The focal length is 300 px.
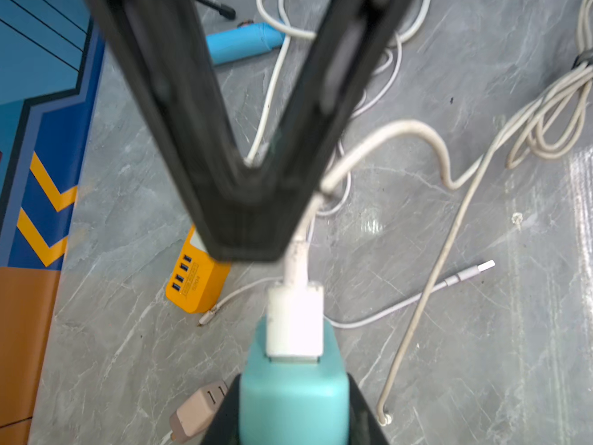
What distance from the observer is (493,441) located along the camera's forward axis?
0.23 metres

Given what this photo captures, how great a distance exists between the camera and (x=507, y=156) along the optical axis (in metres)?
0.25

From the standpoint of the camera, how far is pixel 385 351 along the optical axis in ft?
0.88

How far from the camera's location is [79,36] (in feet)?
1.73

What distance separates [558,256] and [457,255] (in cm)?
7.0

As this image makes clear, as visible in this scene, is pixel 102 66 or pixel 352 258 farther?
pixel 102 66

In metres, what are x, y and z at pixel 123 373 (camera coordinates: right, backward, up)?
(-0.214, -0.372, -0.175)

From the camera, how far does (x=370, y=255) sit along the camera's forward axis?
0.941 ft

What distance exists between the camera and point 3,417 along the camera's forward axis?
0.42m

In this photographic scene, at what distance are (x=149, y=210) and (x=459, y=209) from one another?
375 millimetres

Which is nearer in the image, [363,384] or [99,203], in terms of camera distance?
[363,384]

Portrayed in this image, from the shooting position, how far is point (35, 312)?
1.497 ft

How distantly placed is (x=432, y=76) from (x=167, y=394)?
1.412 feet

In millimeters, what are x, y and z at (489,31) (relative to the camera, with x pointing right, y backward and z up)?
(185, -286, 172)

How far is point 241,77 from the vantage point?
15.47 inches

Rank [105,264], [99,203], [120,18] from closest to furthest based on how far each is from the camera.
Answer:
[120,18] < [105,264] < [99,203]

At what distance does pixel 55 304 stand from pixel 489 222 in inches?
22.47

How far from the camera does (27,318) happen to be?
44.6 cm

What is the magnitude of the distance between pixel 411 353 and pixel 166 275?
291 mm

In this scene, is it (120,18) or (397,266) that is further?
(397,266)

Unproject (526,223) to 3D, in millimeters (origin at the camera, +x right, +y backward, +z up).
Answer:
(188, -246, 0)

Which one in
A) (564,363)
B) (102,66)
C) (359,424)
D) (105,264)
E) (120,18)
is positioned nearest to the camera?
(120,18)

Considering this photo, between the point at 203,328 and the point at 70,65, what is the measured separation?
1.621ft
